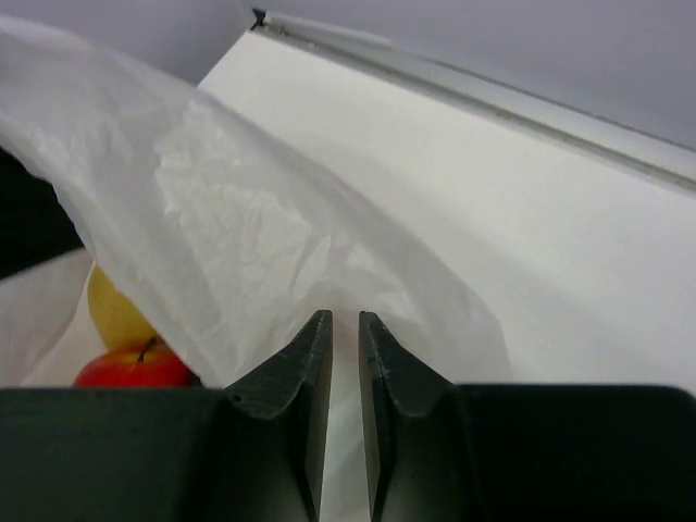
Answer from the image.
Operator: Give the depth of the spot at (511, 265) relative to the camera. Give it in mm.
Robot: 274 millimetres
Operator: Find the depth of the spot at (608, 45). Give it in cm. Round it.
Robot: 28 centimetres
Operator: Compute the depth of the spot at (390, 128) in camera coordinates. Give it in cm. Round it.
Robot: 35 centimetres
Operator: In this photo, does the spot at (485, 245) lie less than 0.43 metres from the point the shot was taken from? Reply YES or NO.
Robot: YES
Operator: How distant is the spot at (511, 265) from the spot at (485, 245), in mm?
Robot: 22 millimetres
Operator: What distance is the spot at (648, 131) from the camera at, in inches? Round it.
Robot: 11 inches
